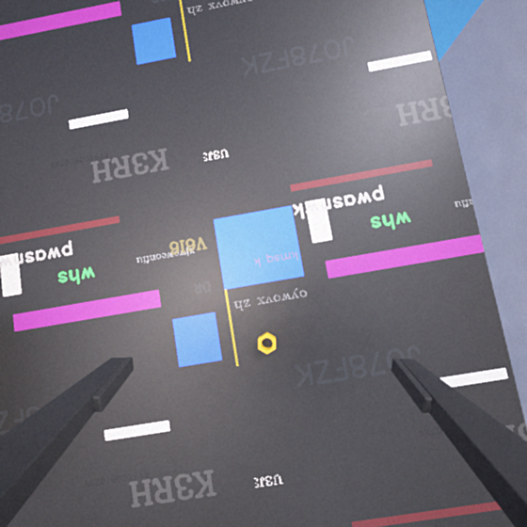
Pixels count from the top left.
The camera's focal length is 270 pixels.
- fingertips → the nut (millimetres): 59
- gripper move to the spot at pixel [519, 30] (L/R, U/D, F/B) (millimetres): right 229, up 202, forward 201
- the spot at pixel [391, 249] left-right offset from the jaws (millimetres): right 74
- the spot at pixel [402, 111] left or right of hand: right
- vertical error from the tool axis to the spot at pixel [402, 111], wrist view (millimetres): up 107
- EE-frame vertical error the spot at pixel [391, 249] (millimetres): up 27
